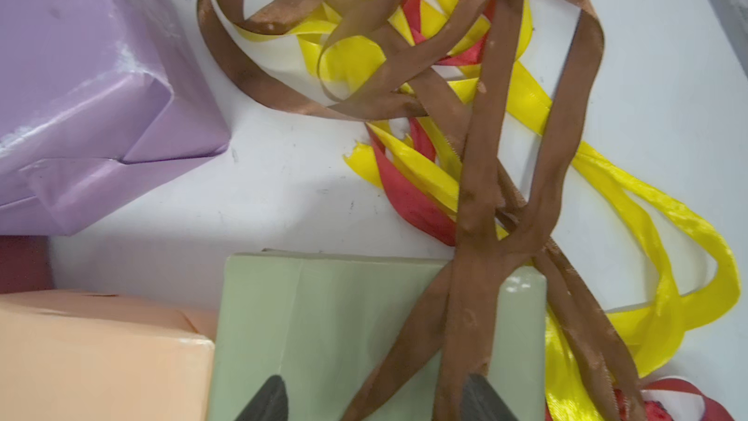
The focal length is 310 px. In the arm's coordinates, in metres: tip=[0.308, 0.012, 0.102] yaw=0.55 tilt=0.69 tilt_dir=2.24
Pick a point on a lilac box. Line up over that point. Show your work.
Lilac box: at (53, 108)
Spot straight below the gripper: (372, 370)
Offset right in the image ≈ -0.138 m
Offset up in the image ≈ 0.099 m
Image right, in the arm's axes = (cos(yaw), sin(yaw)) = (cos(0.55), sin(0.55)) = (0.853, 0.523)
Image up, in the arm's axes = (-sin(yaw), cos(yaw)) = (-0.523, 0.853)
Move = offset right × image right + offset up × image up = -0.138 × (0.853, 0.523) + 0.099 × (-0.523, 0.853) = (-0.169, 0.012) m
Goal = tip + move = (0.308, 0.012) + (-0.169, 0.012) = (0.139, 0.024) m
Distance to move = √((-0.169)² + 0.012²) = 0.169 m
Lined up to begin with (within 0.02 m)? 0.169 ≥ 0.02, so no
